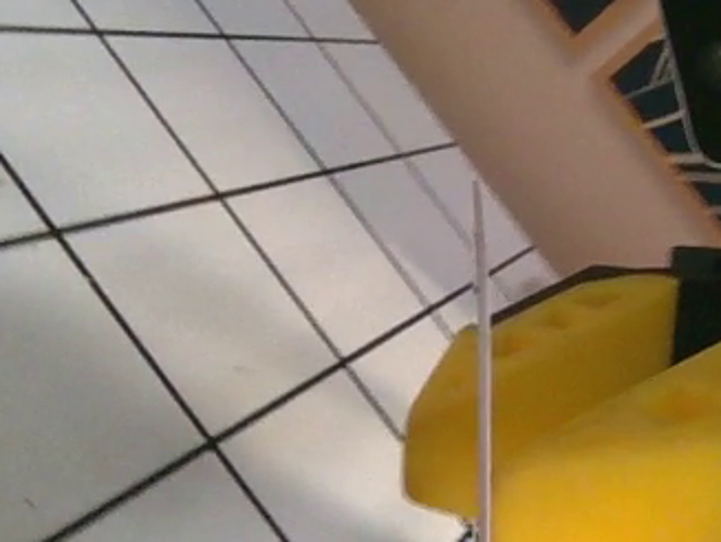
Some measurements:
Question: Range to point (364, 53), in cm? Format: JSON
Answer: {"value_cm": 66.2}

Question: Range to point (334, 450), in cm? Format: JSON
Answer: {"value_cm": 37.6}

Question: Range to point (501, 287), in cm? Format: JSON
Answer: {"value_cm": 58.6}

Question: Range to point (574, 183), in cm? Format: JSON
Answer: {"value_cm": 68.7}

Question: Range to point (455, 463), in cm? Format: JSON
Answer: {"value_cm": 13.3}

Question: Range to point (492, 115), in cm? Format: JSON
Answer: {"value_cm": 70.9}

